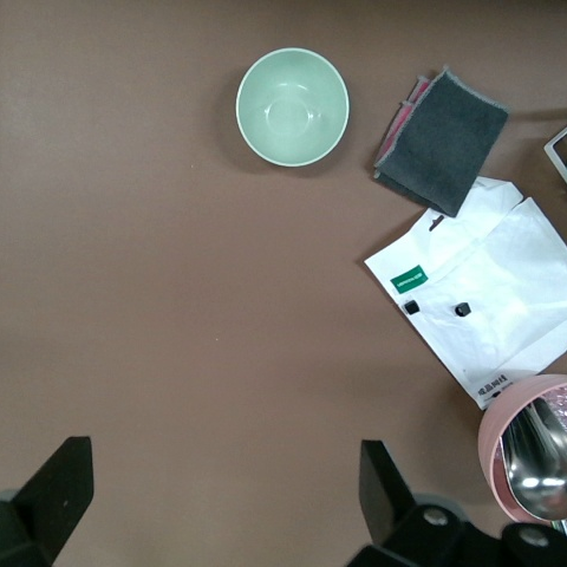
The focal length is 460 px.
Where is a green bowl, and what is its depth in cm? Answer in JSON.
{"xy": [293, 100], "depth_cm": 52.0}
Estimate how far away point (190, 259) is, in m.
0.559
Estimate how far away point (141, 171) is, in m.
0.539
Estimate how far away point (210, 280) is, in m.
0.565
